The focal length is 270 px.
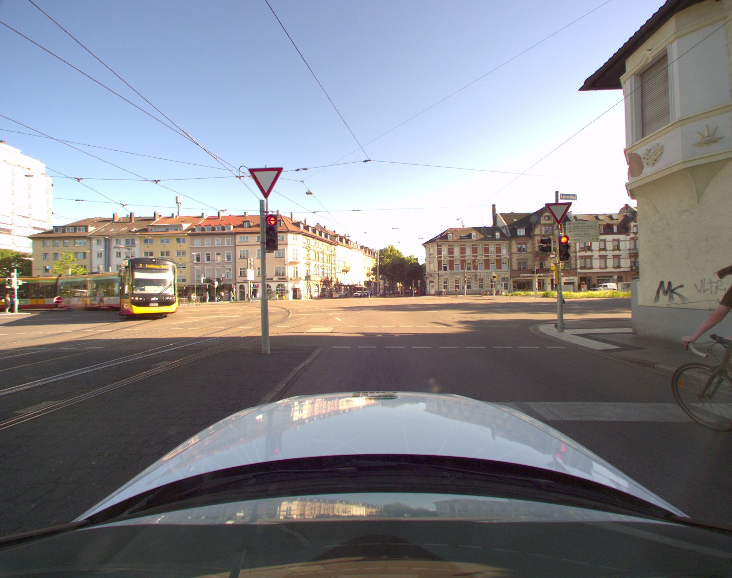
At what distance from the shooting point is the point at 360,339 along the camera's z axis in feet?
25.9

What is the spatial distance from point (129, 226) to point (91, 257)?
31.5 feet

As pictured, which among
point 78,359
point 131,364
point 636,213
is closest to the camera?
point 131,364

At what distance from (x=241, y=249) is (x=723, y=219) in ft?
208

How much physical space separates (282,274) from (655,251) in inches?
2262

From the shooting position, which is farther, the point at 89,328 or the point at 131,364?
the point at 89,328

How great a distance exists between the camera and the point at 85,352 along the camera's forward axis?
22.5 feet

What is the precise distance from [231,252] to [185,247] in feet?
32.5

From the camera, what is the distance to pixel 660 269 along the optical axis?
6967mm

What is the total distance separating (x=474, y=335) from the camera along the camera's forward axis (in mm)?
8681

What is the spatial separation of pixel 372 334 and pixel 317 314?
25.0 feet

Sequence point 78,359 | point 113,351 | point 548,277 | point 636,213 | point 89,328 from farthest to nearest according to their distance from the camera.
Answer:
point 548,277
point 89,328
point 636,213
point 113,351
point 78,359

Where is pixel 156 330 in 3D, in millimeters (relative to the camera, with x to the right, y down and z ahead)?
(-8318, 1652, 10601)

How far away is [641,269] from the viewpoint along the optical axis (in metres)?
7.48

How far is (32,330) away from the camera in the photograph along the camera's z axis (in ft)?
39.9

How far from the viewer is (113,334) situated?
9.66 m

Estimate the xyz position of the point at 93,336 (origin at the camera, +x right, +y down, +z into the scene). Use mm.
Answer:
(-9592, 1674, 9461)

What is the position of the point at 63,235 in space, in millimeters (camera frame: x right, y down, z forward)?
(-66086, -10950, 58792)

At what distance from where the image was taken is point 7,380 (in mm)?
4540

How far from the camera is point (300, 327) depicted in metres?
10.6

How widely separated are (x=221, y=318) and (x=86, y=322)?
7470 mm

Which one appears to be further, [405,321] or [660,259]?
[405,321]

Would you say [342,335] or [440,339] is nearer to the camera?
[440,339]
